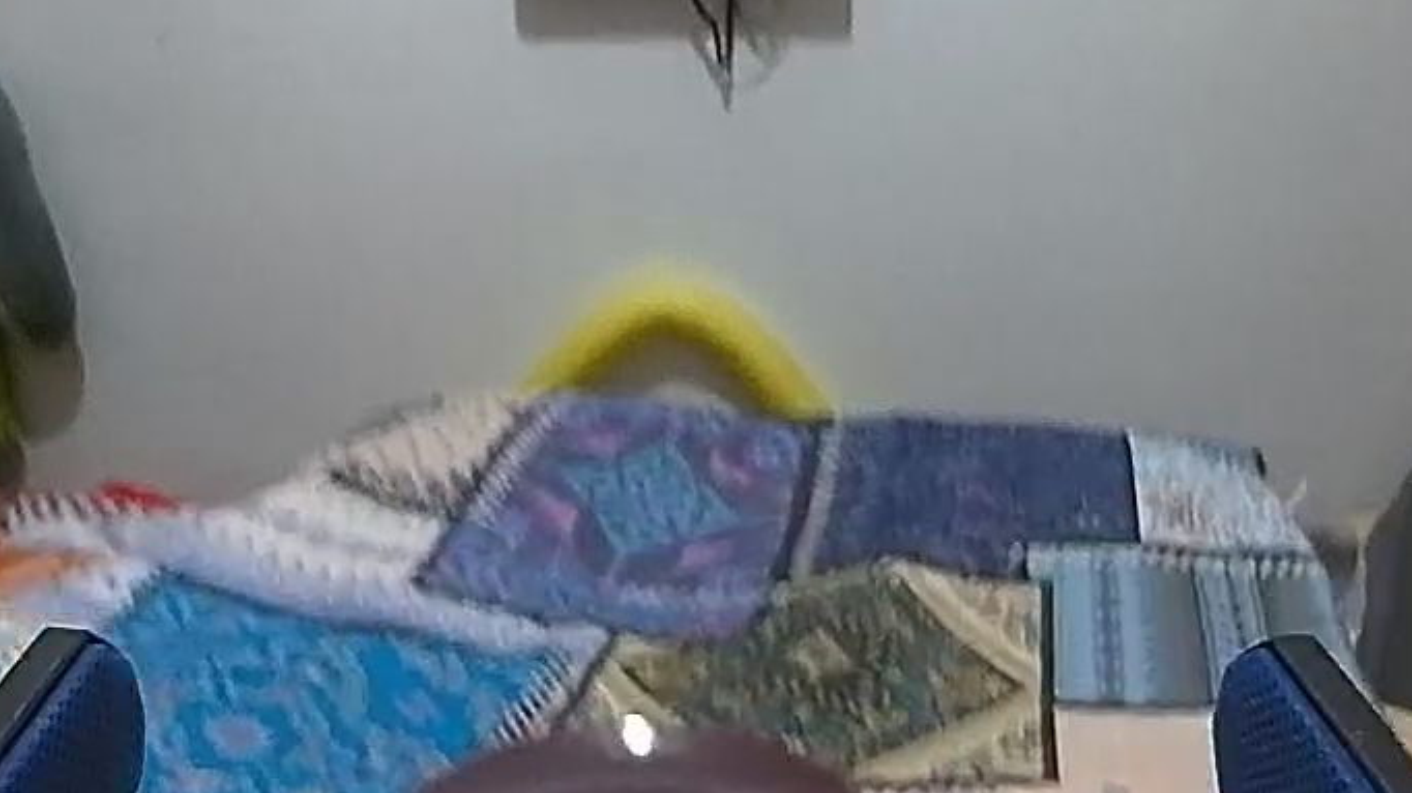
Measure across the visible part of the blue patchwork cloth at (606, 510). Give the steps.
Physical span ≈ 20.0 cm
Edge pixels: (480, 489), (792, 541)
Span in pixels = √((792 − 480)² + (541 − 489)²) = 316 px
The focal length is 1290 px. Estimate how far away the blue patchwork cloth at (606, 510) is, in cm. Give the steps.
Depth = focal length × physical span ÷ span in pixels = 1290 × 20.0 ÷ 316 = 81.6 cm
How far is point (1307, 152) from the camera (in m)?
1.453
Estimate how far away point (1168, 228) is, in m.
1.506
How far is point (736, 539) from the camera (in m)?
0.793
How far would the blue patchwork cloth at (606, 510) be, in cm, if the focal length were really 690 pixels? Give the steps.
Depth = focal length × physical span ÷ span in pixels = 690 × 20.0 ÷ 316 = 43.7 cm
